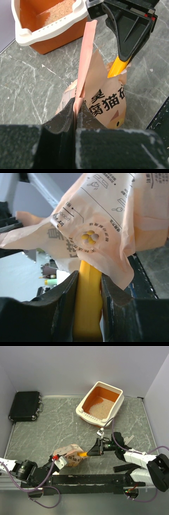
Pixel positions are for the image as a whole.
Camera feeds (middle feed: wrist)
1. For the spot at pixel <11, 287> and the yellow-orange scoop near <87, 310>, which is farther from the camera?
the spot at pixel <11, 287>
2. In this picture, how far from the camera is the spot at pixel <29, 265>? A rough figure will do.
approx. 3.02 m
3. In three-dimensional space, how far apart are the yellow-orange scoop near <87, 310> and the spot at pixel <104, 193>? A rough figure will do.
approx. 0.12 m
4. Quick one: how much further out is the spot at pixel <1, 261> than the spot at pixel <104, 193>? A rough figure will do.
approx. 2.79 m
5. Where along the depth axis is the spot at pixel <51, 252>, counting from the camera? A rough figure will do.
approx. 0.19 m
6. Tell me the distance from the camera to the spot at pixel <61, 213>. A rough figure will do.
approx. 0.15 m
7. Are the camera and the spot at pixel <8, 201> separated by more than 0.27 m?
yes
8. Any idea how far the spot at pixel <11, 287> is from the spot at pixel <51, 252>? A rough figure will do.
approx. 2.86 m
